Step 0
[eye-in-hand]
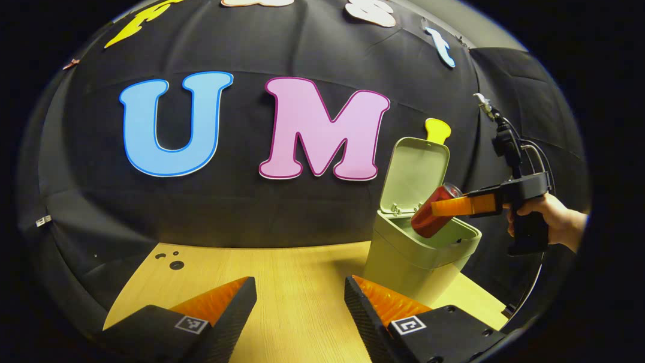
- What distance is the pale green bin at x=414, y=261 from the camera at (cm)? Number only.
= 27.3
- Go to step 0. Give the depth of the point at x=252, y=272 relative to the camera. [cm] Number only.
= 49.2
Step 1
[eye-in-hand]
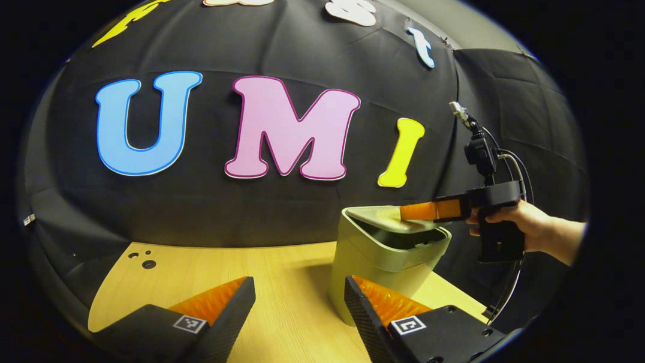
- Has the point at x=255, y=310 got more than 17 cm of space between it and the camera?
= yep
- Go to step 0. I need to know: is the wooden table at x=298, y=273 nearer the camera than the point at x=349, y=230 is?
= yep
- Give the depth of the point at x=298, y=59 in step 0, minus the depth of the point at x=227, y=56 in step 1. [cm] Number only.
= 6.6
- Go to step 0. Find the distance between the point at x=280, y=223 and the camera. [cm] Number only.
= 57.3
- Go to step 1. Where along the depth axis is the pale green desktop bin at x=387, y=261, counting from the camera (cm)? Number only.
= 26.5
